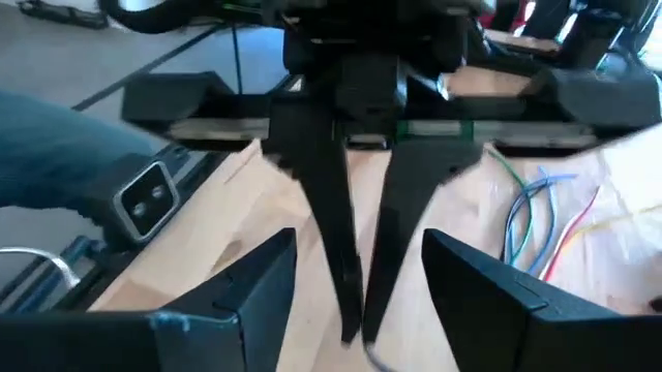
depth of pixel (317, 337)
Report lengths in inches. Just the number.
7.8
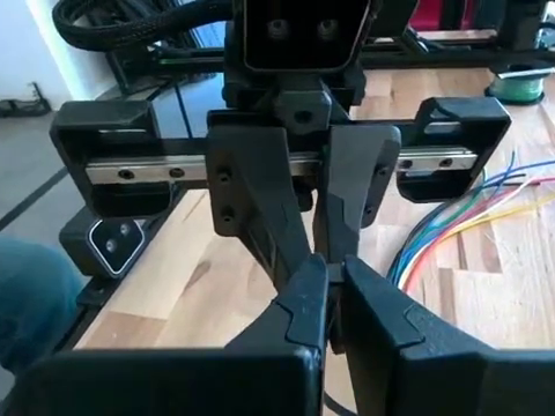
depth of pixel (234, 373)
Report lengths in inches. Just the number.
1.3
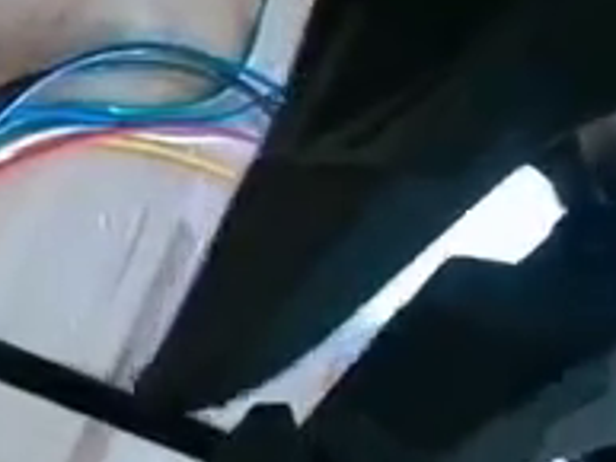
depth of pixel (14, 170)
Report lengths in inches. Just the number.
9.0
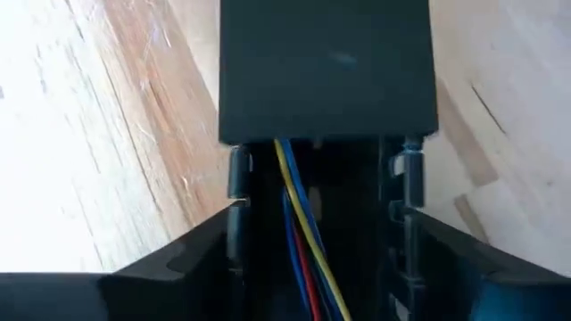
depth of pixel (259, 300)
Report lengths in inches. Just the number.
4.1
